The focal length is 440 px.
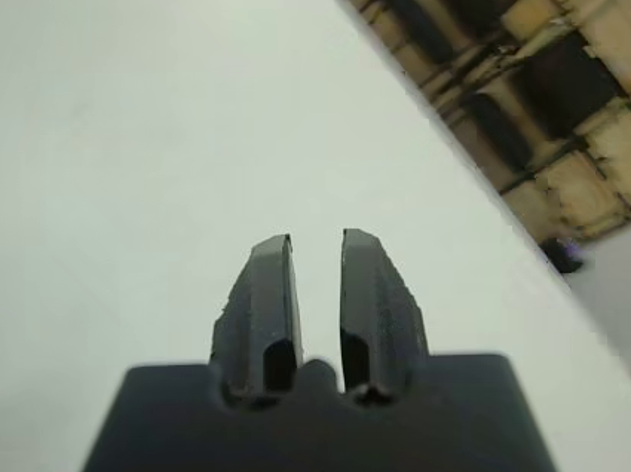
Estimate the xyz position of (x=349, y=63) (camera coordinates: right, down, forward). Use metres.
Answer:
(0.037, -0.186, 0.485)

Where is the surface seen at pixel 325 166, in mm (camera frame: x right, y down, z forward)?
(8, -54, 347)

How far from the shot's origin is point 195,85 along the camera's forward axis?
299 mm

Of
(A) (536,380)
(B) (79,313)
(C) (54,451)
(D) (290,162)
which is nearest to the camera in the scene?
(C) (54,451)

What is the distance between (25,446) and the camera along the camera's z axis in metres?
0.139

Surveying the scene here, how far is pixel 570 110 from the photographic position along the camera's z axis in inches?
88.01

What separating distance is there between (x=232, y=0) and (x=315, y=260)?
25.8 centimetres

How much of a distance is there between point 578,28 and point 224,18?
250.6cm

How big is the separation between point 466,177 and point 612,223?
233.4cm

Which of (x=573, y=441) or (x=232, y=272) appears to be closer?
(x=232, y=272)

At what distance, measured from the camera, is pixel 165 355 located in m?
0.185

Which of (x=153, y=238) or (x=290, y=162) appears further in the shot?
(x=290, y=162)

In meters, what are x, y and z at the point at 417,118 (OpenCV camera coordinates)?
(0.122, -0.140, 0.530)

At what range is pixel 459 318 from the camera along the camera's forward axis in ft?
1.162

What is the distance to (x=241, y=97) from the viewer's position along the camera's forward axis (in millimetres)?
326

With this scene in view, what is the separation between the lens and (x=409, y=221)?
1.262 ft

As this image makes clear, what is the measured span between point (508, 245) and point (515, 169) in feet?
6.073

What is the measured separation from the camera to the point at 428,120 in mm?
548

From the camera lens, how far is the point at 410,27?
216.6cm

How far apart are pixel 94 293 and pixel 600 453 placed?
45.1 centimetres

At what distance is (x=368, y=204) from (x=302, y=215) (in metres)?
0.081

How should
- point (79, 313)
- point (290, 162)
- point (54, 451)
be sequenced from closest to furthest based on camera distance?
point (54, 451) < point (79, 313) < point (290, 162)
